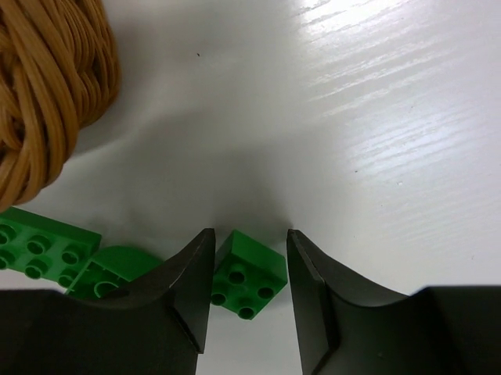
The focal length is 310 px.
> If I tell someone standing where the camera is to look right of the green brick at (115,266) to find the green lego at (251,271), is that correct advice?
yes
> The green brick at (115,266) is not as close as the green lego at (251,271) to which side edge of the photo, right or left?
right
